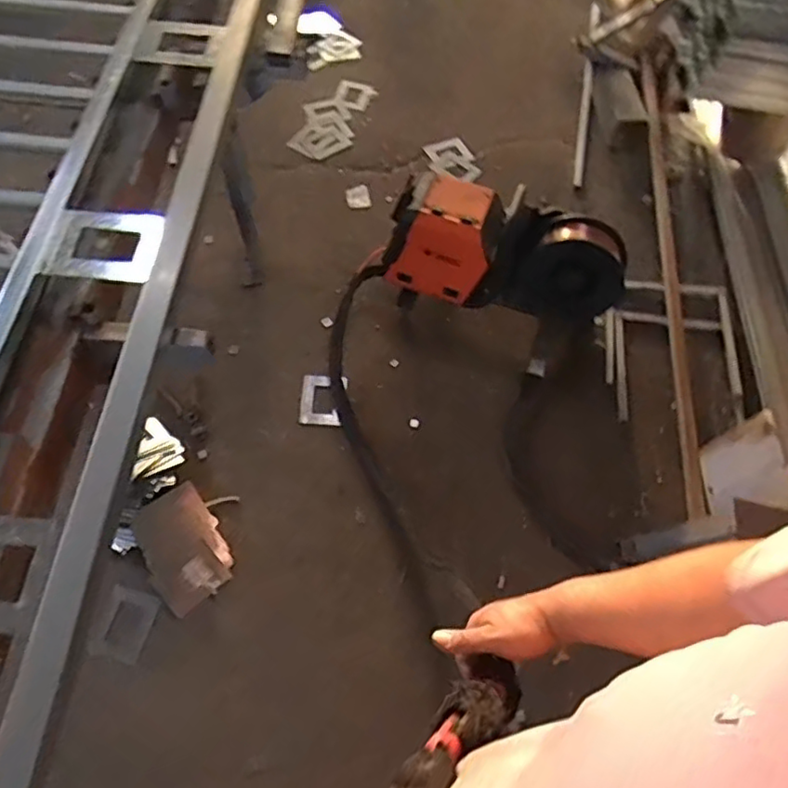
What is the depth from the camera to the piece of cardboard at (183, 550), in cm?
148.7
